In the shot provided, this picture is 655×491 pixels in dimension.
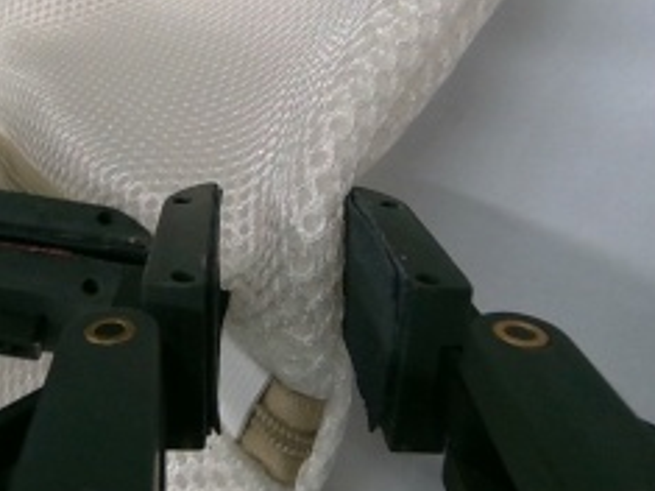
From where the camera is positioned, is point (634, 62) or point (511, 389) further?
point (634, 62)

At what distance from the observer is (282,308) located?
104 millimetres

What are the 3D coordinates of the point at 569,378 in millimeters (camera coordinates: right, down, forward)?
(24, 13, 66)

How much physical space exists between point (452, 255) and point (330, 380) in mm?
43

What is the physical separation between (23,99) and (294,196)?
144mm

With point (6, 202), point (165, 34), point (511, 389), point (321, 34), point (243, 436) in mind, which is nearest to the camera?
point (511, 389)

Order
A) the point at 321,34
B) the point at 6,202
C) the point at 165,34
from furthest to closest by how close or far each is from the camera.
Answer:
the point at 165,34 → the point at 321,34 → the point at 6,202

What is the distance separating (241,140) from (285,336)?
0.060 metres

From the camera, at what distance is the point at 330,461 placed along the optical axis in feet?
0.345

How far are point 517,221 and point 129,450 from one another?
9.9cm

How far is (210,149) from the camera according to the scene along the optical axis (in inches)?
6.02

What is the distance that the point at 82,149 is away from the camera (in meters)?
0.165

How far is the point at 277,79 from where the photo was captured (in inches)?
6.07

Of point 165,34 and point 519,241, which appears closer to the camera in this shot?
point 519,241

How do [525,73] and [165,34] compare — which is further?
[165,34]

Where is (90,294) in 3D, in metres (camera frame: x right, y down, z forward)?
(-0.035, 0.007, 0.085)

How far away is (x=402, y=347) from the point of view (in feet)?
0.249

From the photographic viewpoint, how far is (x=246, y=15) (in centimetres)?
17.0

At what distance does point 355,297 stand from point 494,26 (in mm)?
80

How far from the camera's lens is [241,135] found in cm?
15.0

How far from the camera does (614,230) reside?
12.2 cm

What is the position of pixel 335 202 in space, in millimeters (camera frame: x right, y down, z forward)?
(1, -7, 100)

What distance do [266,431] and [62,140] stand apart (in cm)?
11.1
